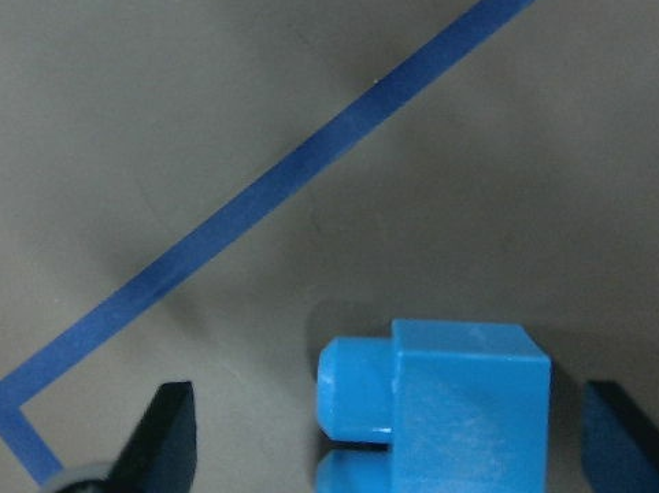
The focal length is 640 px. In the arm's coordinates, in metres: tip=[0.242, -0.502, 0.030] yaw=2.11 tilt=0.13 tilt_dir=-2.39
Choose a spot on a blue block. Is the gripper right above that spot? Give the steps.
Blue block: pixel (451, 393)
Going straight down, the gripper lands at: (392, 394)
Offset right in the image ≈ 0.015 m
Offset up in the image ≈ 0.002 m
Image right, in the arm's axes = (cos(yaw), sin(yaw)) = (cos(2.11), sin(2.11)) = (-0.513, 0.858)
Image up, in the arm's axes = (-sin(yaw), cos(yaw)) = (-0.858, -0.513)
Move = offset right · image right + offset up · image up = 0.015 · (-0.513, 0.858) + 0.002 · (-0.858, -0.513) = (-0.009, 0.012) m
Goal = tip + move = (0.242, -0.502) + (-0.009, 0.012) = (0.233, -0.490) m
Length of the move = √((-0.009)² + 0.012²) = 0.015 m
Lined up (within 0.02 m)? 0.015 < 0.02, so yes
